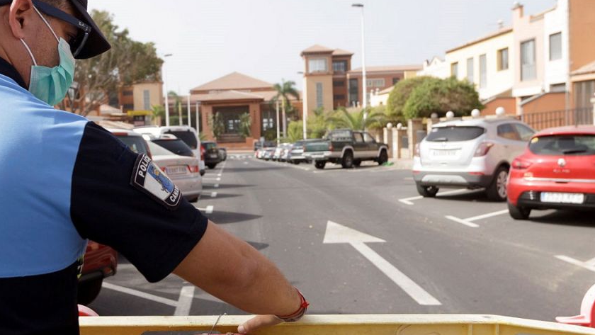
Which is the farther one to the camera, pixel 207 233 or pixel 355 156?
pixel 355 156

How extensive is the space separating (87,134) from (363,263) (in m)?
8.37

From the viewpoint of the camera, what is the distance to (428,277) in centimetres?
877

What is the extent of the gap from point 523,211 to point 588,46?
32.3m

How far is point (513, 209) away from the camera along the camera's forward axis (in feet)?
45.8

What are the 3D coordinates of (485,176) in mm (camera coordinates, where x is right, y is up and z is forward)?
(3631, -194, 17082)

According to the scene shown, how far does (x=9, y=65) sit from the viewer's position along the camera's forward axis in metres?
1.71

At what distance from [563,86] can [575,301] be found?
38.6 m

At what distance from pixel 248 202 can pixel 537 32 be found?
3227 centimetres

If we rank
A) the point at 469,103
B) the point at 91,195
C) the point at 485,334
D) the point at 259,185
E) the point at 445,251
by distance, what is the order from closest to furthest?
the point at 91,195 < the point at 485,334 < the point at 445,251 < the point at 259,185 < the point at 469,103

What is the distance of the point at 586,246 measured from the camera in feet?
36.2

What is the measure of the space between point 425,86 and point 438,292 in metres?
38.1

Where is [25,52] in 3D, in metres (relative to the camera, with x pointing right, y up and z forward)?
(-0.56, 0.24, 1.74)

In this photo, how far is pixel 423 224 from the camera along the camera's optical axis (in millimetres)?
13555

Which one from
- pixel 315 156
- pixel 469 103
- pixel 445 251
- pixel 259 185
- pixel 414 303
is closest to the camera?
pixel 414 303

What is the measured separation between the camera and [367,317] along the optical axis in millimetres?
2374

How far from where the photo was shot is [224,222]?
1451 cm

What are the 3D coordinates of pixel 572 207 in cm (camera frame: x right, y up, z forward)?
(397, -59, 1283)

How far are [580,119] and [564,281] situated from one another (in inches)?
1138

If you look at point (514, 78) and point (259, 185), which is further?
point (514, 78)

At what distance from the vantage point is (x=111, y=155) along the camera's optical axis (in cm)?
153

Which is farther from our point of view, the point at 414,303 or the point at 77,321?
the point at 414,303

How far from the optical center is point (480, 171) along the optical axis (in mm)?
17063
